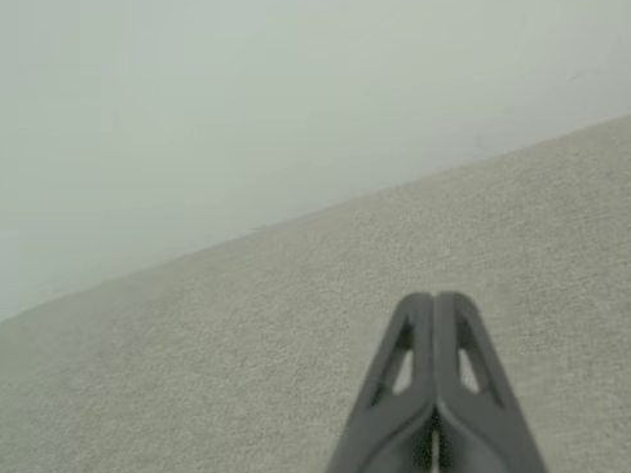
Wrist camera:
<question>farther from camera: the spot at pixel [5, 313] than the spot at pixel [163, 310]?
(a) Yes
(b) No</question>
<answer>a</answer>
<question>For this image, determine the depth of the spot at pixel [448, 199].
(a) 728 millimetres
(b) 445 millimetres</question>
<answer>b</answer>
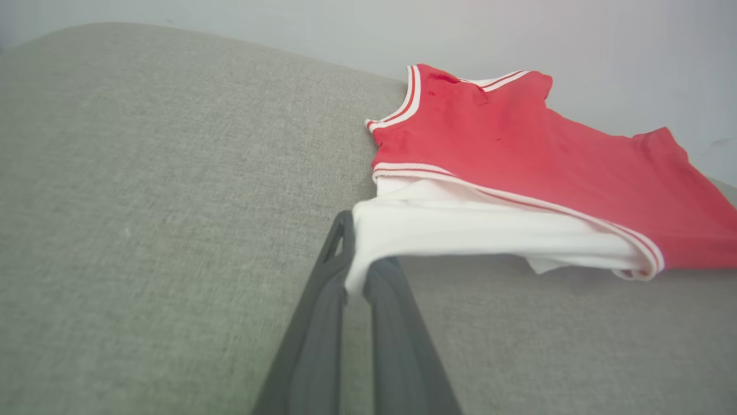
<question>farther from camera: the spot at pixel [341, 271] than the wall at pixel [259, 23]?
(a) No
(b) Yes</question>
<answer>a</answer>
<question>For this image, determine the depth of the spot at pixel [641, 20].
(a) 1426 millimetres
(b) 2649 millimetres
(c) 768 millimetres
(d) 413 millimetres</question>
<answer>d</answer>
